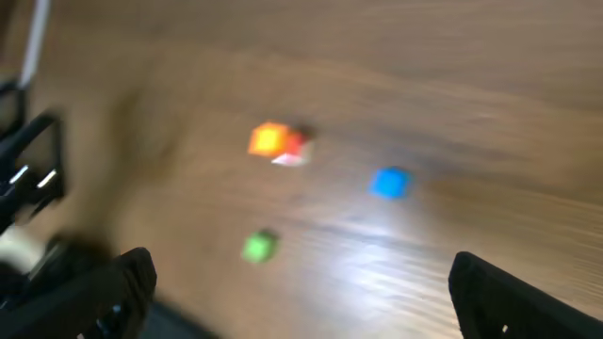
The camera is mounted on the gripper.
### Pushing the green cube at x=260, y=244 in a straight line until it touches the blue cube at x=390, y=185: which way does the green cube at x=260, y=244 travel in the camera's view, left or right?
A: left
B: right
B

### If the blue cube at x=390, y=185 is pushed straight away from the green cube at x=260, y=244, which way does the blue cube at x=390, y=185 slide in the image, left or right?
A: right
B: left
A

